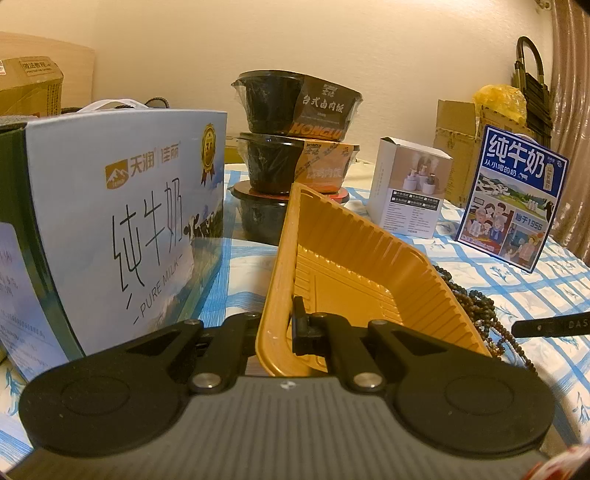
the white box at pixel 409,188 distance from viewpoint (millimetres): 514
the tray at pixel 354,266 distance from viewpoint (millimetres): 352
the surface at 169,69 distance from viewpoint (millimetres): 1017
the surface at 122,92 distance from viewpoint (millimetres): 1017
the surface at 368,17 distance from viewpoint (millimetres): 997
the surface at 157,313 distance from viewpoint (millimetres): 167
